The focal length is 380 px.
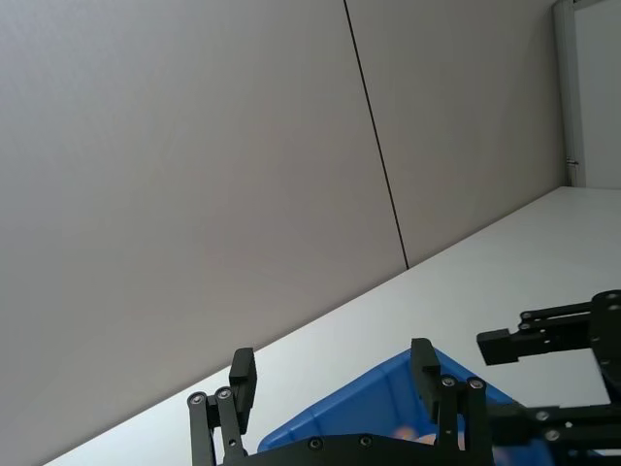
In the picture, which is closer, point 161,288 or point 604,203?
point 161,288

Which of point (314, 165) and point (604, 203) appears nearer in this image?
point (314, 165)

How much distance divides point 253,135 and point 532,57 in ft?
1.81

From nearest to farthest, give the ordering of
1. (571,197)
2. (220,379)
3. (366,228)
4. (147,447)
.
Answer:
(147,447)
(220,379)
(366,228)
(571,197)

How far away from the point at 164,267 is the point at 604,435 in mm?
452

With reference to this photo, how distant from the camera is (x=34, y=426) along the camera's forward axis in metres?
0.44

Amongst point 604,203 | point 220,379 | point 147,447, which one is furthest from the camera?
point 604,203

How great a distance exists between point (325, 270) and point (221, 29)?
14.04 inches

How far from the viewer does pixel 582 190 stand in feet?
2.48

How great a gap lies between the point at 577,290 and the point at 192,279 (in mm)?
494

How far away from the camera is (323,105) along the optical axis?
541 mm

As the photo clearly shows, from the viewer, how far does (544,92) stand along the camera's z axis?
0.73m

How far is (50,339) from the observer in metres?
0.43

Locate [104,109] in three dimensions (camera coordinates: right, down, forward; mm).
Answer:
(-233, -132, 425)

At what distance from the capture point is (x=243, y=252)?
0.52 m

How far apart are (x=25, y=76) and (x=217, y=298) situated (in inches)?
12.93

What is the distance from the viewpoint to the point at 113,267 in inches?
17.85

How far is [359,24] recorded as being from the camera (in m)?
0.54

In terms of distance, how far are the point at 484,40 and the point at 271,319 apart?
0.58m

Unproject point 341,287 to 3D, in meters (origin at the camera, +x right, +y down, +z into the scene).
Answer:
(0.046, 0.096, 0.606)

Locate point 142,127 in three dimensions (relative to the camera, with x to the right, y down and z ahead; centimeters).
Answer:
(-19.9, -11.6, 44.5)

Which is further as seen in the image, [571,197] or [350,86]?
[571,197]

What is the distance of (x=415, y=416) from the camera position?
0.35 metres
